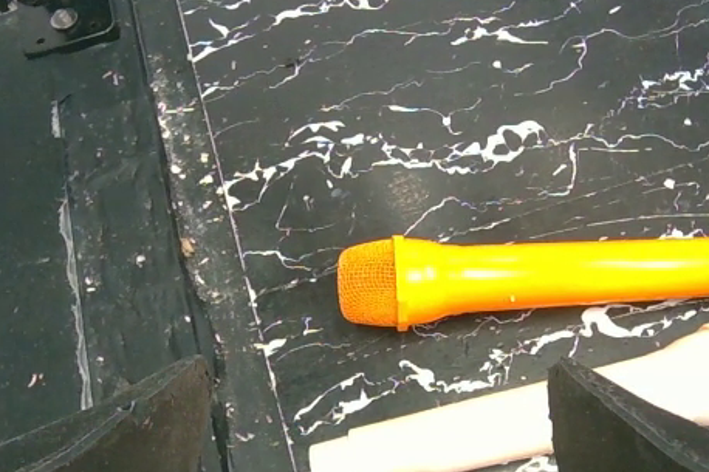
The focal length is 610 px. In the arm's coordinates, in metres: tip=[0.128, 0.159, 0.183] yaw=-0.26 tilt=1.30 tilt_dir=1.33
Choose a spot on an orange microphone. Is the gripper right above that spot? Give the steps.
Orange microphone: at (400, 282)
Where the gripper would land: (400, 468)
Gap right in the image ≈ 0.002 m
Gap up in the image ≈ 0.084 m
Image right, in the arm's axes = (cos(yaw), sin(yaw)) = (cos(-0.26), sin(-0.26)) = (0.966, -0.257)
Image up, in the arm's axes = (-sin(yaw), cos(yaw)) = (0.257, 0.966)
Move = gap right × image right + gap up × image up = 0.002 × (0.966, -0.257) + 0.084 × (0.257, 0.966) = (0.024, 0.081) m
Goal = tip + move = (0.128, 0.159) + (0.024, 0.081) = (0.152, 0.240) m
Distance to move = √(0.024² + 0.081²) = 0.084 m
Lined up (within 0.02 m)? 0.084 ≥ 0.02, so no
